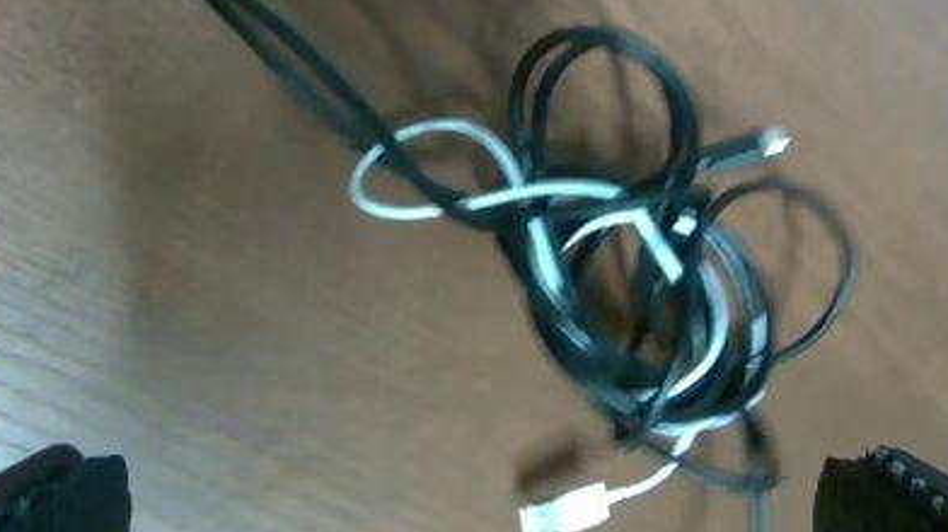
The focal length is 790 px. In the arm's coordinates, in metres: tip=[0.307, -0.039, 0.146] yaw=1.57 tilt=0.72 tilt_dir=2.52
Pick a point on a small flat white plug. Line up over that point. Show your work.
Small flat white plug: at (562, 511)
Where the gripper would land: (235, 377)
Gap right in the image ≈ 0.102 m
Gap up in the image ≈ -0.045 m
Image right, in the arm's axes = (cos(yaw), sin(yaw)) = (cos(1.57), sin(1.57)) = (0.001, 1.000)
Image up, in the arm's axes = (-sin(yaw), cos(yaw)) = (-1.000, 0.001)
Move = gap right * image right + gap up * image up = 0.102 * (0.001, 1.000) + (-0.045) * (-1.000, 0.001) = (0.045, 0.102) m
Goal = tip + move = (0.307, -0.039) + (0.045, 0.102) = (0.352, 0.063) m
Distance to move = sqrt(0.045^2 + 0.102^2) = 0.111 m
Lined up already (within 0.02 m)? 0.111 >= 0.02, so no
